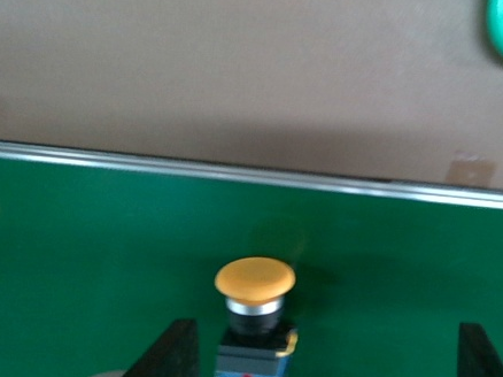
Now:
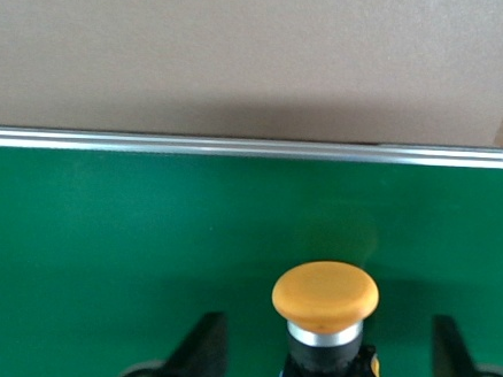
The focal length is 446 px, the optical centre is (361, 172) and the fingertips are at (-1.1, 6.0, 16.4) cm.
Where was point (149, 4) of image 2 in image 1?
[185, 60]
